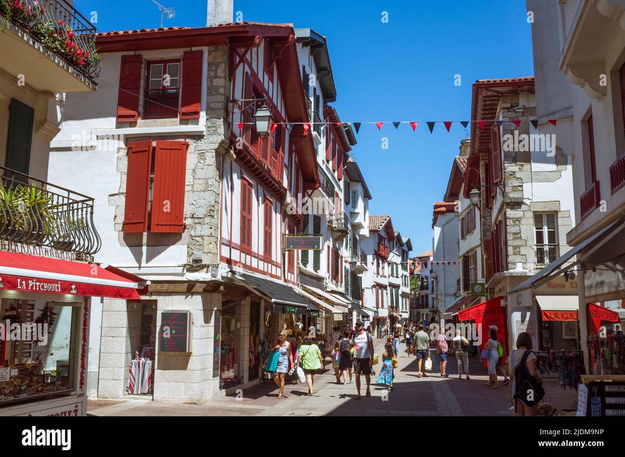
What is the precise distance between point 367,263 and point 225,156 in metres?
41.1

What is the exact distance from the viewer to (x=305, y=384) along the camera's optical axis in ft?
59.4

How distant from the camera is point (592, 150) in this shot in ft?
37.9

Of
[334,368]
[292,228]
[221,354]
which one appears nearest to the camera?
[221,354]

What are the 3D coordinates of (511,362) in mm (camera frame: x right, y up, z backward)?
(2890, -1948, -8449)

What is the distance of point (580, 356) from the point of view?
1340 cm

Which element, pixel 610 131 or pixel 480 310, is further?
pixel 480 310

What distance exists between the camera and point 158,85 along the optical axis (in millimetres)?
14898

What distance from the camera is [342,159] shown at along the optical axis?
3769 cm

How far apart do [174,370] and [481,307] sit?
571 inches

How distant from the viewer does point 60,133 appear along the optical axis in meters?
15.2

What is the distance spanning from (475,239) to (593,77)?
79.3 ft

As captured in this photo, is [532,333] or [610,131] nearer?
[610,131]

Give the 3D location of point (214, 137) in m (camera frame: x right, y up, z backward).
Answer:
(-2.40, 2.21, -14.19)

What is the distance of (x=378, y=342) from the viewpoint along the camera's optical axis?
50.7 metres

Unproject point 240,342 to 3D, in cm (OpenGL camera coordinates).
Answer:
(-207, -327, -1670)

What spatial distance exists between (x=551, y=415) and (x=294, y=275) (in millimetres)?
16250

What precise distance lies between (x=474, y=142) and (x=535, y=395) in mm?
21931

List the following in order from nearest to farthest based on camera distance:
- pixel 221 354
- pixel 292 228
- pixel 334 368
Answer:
pixel 221 354 < pixel 334 368 < pixel 292 228

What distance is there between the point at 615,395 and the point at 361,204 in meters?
38.6

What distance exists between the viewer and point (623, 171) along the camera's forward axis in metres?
8.87

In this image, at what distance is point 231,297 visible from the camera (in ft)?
51.0

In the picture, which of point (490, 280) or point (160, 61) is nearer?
point (160, 61)
